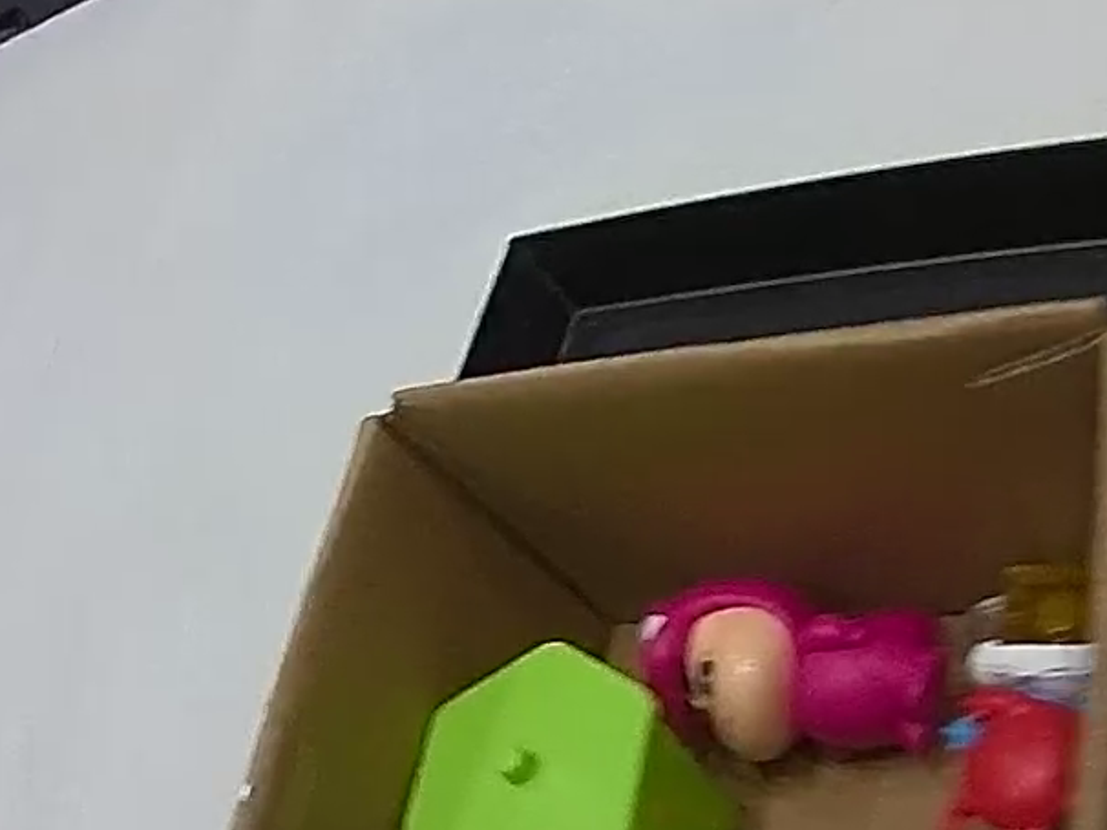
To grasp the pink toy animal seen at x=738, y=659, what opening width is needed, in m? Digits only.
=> 0.029
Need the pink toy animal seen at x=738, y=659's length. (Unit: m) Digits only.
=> 0.059
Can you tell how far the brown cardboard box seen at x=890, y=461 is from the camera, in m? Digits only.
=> 0.239
